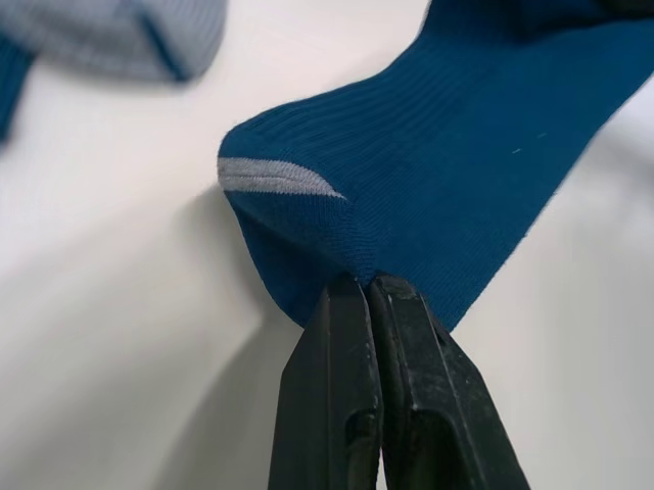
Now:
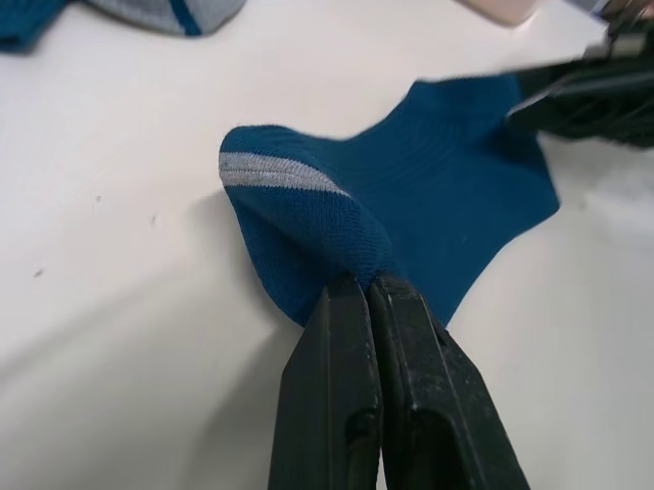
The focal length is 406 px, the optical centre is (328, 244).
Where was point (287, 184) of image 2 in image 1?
moved
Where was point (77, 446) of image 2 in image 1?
out of view
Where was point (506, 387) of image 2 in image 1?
[556, 442]
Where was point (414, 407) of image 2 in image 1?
on the gripper
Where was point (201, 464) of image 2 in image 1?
out of view
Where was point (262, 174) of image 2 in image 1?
moved
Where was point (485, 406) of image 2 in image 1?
on the gripper
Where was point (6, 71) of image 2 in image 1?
out of view
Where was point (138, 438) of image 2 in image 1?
out of view
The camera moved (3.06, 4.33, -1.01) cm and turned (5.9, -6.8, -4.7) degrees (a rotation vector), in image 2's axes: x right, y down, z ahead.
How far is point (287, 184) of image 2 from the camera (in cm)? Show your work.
In image 1: it moved, so can't triangulate
Depth by eye ≈ 9.9 cm
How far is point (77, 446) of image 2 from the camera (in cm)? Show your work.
In image 1: out of view, so can't triangulate
Depth by eye ≈ 8.7 cm
